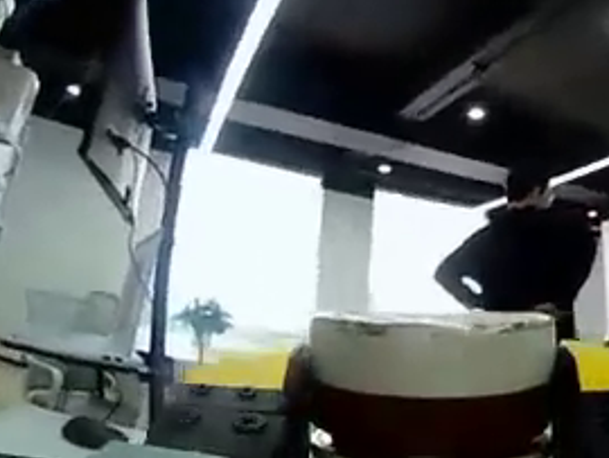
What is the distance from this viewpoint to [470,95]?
11.431 feet

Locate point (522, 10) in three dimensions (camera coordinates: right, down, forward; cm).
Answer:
(131.2, -133.8, 247.6)

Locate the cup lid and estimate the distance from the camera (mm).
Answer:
(429, 364), 92 mm

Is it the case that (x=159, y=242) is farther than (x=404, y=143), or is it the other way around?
(x=404, y=143)

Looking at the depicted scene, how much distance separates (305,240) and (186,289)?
132.6 centimetres

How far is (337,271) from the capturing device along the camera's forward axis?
16.030 feet

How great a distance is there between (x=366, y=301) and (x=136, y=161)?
4122 mm

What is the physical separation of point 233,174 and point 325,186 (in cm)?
99.6

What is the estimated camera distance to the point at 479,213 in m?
5.47

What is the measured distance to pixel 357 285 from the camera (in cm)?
490.1

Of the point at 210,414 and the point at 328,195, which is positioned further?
the point at 328,195

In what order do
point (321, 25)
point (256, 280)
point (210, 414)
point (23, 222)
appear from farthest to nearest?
point (256, 280) > point (23, 222) > point (321, 25) > point (210, 414)

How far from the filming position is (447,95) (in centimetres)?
352.5

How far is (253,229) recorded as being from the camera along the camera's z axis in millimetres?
4718

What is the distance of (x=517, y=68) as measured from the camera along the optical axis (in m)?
3.06

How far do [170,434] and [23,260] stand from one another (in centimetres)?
449.3

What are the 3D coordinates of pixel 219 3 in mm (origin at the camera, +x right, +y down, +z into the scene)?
(-616, -1428, 2853)

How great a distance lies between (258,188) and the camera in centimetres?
483.1
